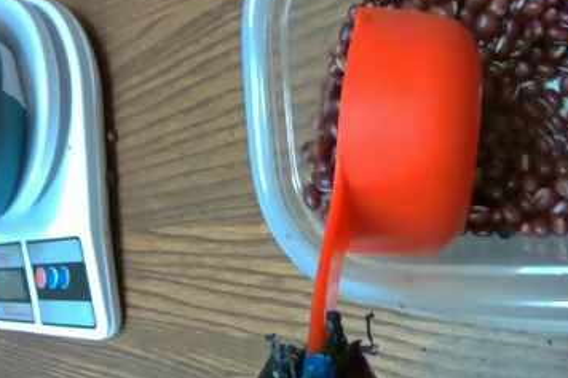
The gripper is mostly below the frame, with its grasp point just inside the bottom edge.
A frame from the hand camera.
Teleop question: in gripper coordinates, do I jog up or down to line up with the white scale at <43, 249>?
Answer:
down
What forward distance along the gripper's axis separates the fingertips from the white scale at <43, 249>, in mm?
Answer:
203 millimetres
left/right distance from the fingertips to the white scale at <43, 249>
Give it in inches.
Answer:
7.2 inches left
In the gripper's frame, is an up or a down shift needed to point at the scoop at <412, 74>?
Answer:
up
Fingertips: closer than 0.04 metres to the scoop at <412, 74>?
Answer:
nope
